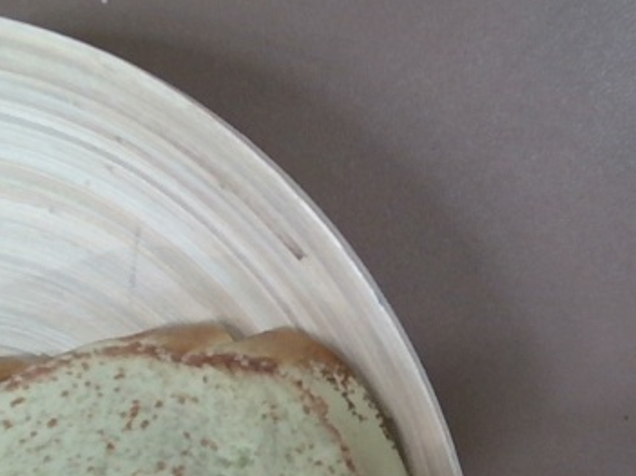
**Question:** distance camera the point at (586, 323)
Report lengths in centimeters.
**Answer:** 18.5 cm.

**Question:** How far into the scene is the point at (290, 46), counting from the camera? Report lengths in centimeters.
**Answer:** Looks like 20.7 cm.

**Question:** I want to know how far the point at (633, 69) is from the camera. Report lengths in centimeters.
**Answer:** I'd estimate 18.3 cm.

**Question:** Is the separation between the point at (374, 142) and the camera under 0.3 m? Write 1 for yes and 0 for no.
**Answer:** 1

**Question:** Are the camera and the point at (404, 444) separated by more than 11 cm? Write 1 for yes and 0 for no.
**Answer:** 1

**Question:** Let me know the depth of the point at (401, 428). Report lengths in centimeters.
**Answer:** That's 15.8 cm.

